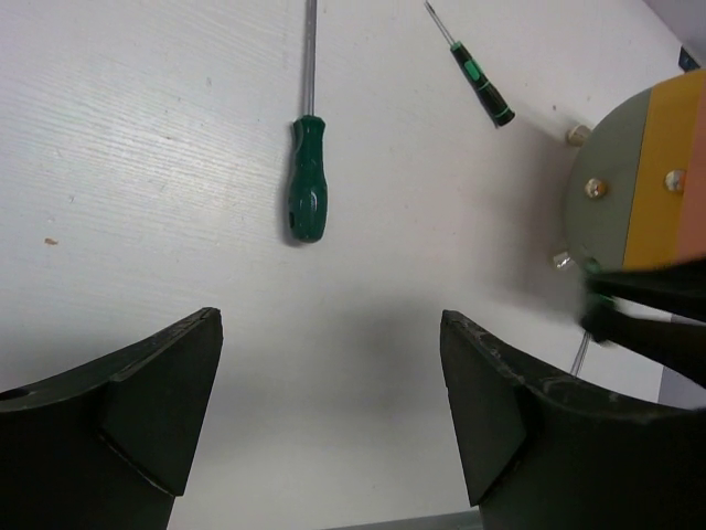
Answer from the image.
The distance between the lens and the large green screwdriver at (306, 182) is 13.0in.
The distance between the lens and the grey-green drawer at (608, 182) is 18.1in.
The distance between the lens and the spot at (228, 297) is 13.0in.
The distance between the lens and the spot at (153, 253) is 11.9in.
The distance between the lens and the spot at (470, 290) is 18.2in.
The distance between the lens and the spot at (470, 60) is 16.8in.
